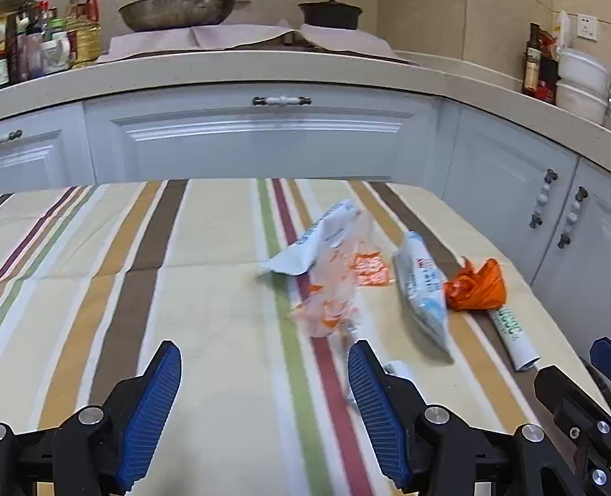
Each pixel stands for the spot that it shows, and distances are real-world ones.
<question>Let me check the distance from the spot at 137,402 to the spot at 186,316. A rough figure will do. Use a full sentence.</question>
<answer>The spot at 186,316 lies at a distance from the spot at 137,402 of about 17cm.</answer>
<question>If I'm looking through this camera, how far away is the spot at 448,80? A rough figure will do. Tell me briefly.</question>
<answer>The depth of the spot at 448,80 is 71cm.</answer>
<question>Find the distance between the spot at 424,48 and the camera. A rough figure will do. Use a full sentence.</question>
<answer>Looking through the camera, the spot at 424,48 is about 93cm away.</answer>
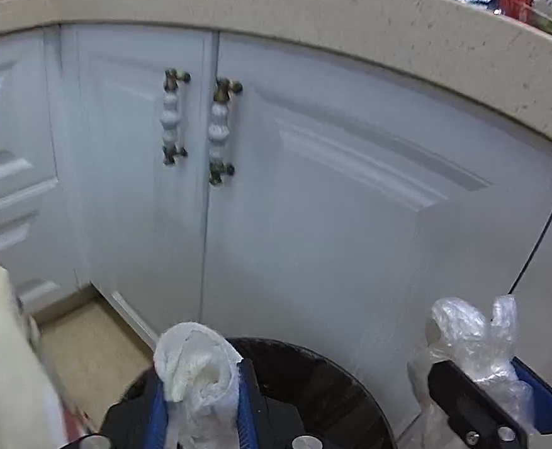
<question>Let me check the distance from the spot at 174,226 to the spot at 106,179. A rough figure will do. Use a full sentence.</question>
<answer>The spot at 106,179 lies at a distance from the spot at 174,226 of about 19cm.</answer>
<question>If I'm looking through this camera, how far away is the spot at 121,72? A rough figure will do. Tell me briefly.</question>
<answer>The depth of the spot at 121,72 is 49cm.</answer>
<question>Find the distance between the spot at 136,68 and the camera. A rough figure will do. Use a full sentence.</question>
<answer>Looking through the camera, the spot at 136,68 is about 47cm away.</answer>
